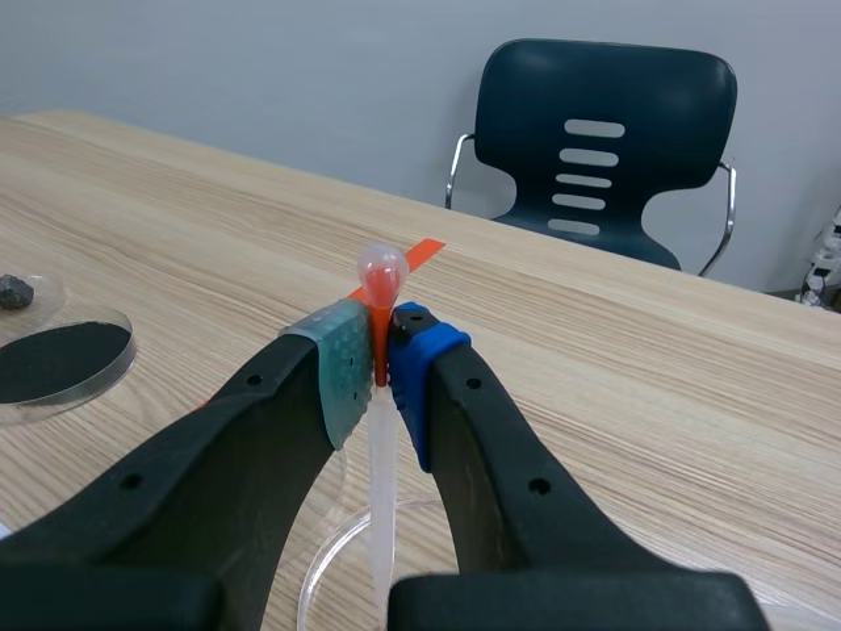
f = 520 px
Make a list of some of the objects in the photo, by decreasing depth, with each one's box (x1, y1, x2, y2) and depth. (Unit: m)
dark blue chair: [445, 39, 737, 276], 0.973 m
orange tape strip: [348, 239, 445, 301], 0.423 m
clear petri dish: [0, 273, 66, 346], 0.348 m
black rock: [0, 275, 34, 310], 0.330 m
clear petri dish: [0, 304, 137, 425], 0.298 m
black powder: [0, 322, 130, 404], 0.291 m
clear petri dish: [279, 450, 347, 567], 0.221 m
clear petri dish: [297, 500, 457, 631], 0.197 m

